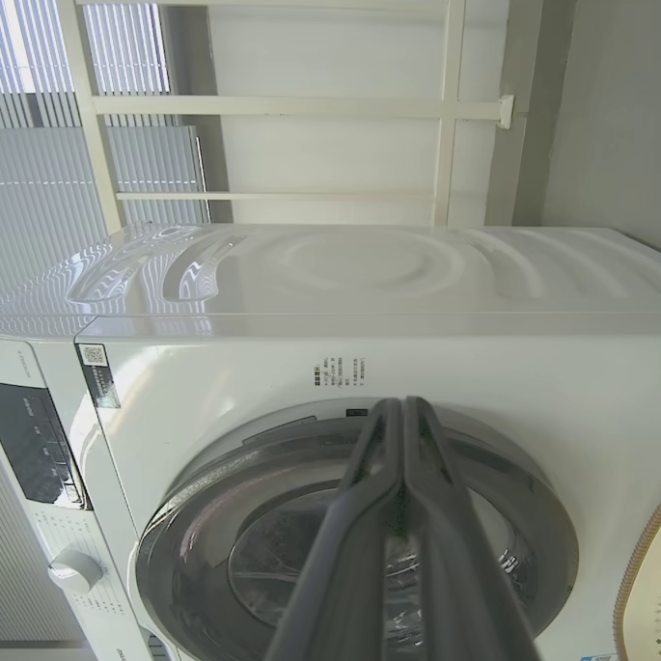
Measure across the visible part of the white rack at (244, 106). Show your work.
Real span ≈ 81.0 cm
Endpoints: (78, 110), (513, 101)
Apparent span = √((513 - 78)² + (110 - 101)²) = 435 px
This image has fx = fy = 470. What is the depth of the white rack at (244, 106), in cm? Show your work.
Depth = focal length × real span / apparent span = 470 × 81.0 / 435 = 87.5 cm
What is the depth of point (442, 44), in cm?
90.2
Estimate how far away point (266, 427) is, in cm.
41.5
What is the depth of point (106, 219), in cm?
92.9
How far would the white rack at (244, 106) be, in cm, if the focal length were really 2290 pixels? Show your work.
Depth = focal length × real span / apparent span = 2290 × 81.0 / 435 = 426.4 cm
